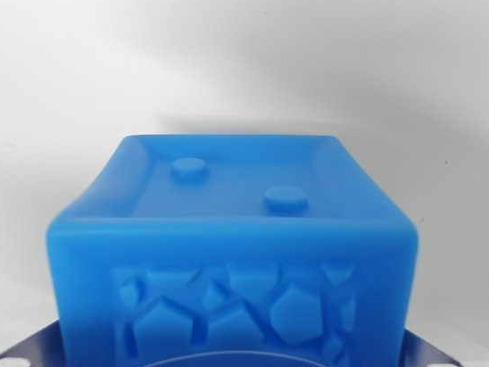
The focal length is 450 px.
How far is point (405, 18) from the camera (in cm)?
13.1
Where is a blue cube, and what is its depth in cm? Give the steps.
Position in the image: (208, 244)
Opposite edges: (48, 250), (416, 250)
Size in pixels = 416 - 48 = 368 px
Physical size ≈ 5.6 cm
Distance = focal length × physical size / size in pixels = 450 × 5.6 / 368 = 6.8 cm
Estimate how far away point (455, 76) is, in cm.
13.6
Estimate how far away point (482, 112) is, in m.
0.139
